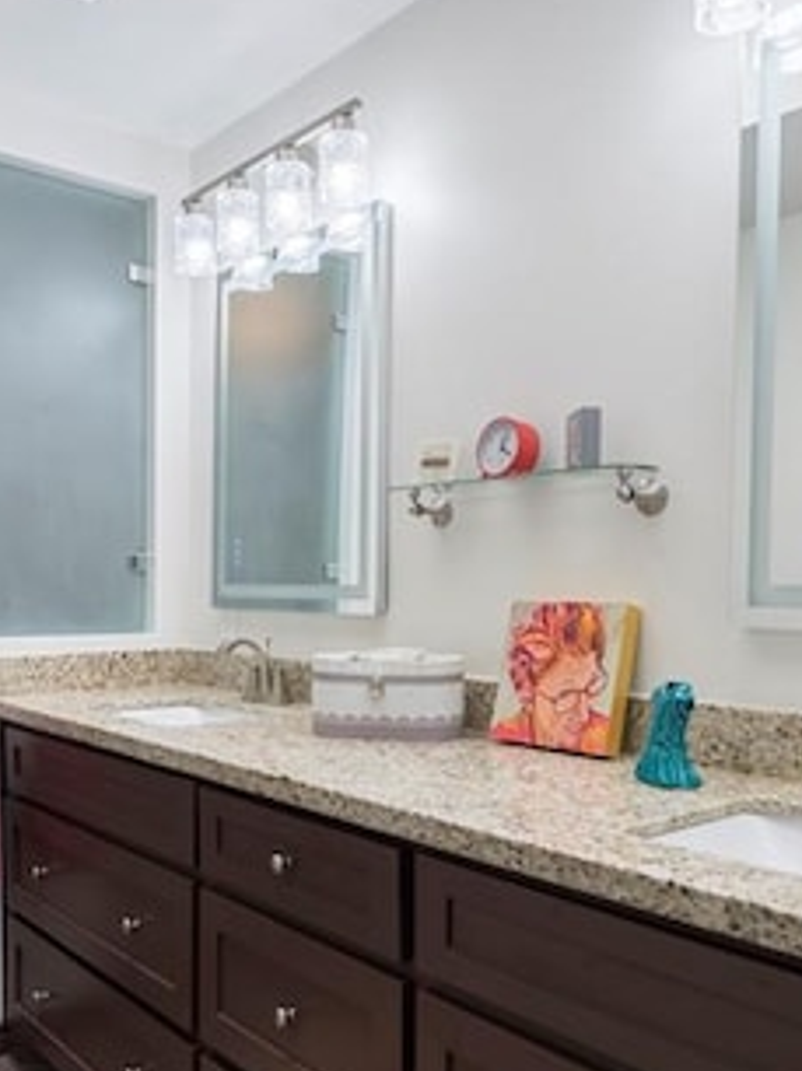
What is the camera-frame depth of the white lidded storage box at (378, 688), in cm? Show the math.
Opposite edges: (309, 693), (465, 693)
True size across the view ~ 29.3 cm
Apparent size = 465 - 309 = 156 px
Focal length ~ 990 px
Distance = focal length * true size / apparent size = 990 * 29.3 / 156 = 185.9 cm
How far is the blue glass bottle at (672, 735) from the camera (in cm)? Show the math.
Opposite edges: (668, 681), (667, 790)
True size across the view ~ 16.3 cm
Apparent size = sqrt((668 - 667)**2 + (790 - 681)**2) = 109 px
Distance = focal length * true size / apparent size = 990 * 16.3 / 109 = 148.0 cm
